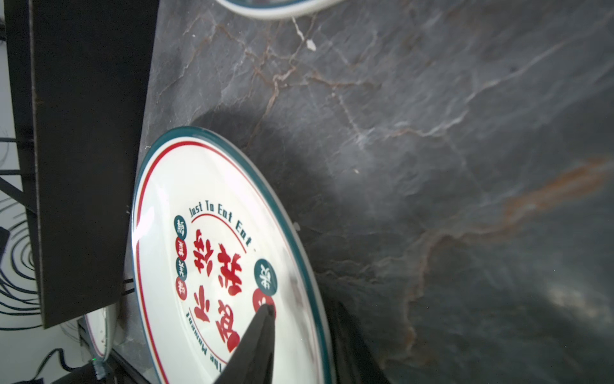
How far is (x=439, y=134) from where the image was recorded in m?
0.07

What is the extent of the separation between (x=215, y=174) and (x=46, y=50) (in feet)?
0.36

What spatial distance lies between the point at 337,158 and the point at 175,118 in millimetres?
148

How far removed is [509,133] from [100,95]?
0.688ft

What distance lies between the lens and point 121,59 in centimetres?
13.7

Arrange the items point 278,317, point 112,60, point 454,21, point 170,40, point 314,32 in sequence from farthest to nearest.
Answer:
point 170,40
point 112,60
point 278,317
point 314,32
point 454,21

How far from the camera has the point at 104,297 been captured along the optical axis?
0.22 meters

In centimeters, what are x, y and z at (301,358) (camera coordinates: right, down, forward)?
(0.0, 7.4, 10.2)

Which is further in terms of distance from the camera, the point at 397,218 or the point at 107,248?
the point at 107,248

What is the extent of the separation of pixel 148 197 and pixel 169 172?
0.04m

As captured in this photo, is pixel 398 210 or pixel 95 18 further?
pixel 95 18

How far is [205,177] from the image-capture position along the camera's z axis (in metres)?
0.13

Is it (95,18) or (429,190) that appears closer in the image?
(429,190)

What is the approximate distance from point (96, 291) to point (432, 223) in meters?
0.29

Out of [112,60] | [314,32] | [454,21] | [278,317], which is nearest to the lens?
[454,21]

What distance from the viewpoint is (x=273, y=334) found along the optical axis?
0.09 meters

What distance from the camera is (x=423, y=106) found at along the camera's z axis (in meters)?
0.07

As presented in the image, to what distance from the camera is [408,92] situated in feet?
0.24

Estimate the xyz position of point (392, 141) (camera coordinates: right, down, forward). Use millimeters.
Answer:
(34, -17, 79)

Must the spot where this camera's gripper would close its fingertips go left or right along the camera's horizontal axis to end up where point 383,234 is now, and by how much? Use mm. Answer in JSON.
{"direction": "right", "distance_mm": 32}

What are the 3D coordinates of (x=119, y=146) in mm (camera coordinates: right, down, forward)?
(-137, -32, 161)

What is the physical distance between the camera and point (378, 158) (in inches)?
3.24

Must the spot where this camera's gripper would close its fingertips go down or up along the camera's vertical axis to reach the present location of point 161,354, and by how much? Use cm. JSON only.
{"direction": "down", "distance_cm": 7.6}

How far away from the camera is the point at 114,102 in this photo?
0.15 metres

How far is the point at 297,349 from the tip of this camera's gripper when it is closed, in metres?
0.02

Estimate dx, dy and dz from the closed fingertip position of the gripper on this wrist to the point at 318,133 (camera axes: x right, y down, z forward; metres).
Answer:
(0.007, -0.075, 0.001)

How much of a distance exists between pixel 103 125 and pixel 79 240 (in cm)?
9.5
